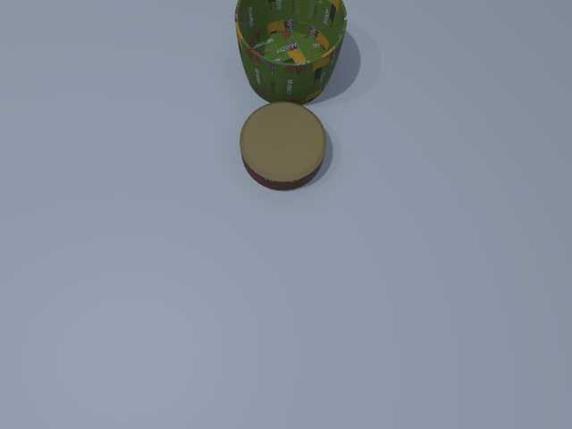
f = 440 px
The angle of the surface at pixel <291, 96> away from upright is 6 deg.
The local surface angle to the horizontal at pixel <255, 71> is 88 deg.
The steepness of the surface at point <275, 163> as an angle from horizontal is 0 deg.
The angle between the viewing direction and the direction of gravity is 16 deg.
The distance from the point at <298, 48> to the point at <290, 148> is 14 cm.
